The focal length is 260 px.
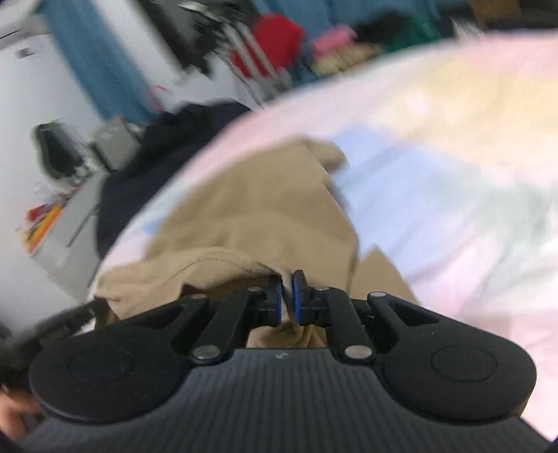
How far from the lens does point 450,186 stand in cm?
20.8

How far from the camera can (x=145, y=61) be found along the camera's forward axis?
4.589 ft

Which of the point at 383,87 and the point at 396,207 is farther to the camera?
the point at 383,87

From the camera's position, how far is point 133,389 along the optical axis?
0.133 feet

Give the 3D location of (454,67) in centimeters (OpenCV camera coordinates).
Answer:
(30.0, -26.8, 32.7)

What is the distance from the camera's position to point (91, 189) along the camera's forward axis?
105.3 cm

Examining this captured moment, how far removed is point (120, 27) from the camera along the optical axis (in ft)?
3.867

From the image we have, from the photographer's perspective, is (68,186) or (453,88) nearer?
(453,88)

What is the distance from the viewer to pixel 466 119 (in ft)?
0.815

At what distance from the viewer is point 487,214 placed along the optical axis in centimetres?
16.7

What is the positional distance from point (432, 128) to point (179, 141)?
0.428 m

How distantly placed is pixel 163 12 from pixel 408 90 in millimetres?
1774

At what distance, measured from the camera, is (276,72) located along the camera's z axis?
0.970 m

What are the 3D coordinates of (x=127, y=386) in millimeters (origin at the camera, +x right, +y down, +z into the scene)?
(-35, 37, 41)

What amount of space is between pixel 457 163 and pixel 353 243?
153 millimetres

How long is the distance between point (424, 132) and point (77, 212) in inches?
53.03

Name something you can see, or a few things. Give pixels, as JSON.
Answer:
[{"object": "tan garment", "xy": [251, 209]}]

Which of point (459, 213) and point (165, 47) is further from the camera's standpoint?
point (165, 47)
